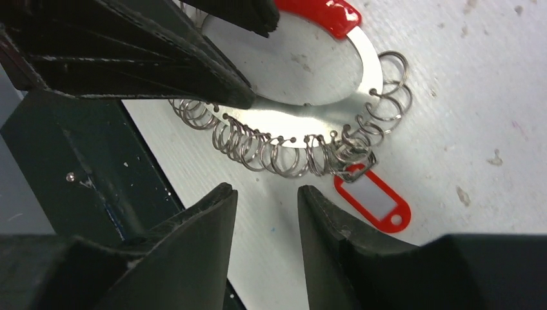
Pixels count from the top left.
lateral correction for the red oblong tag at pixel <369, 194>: right
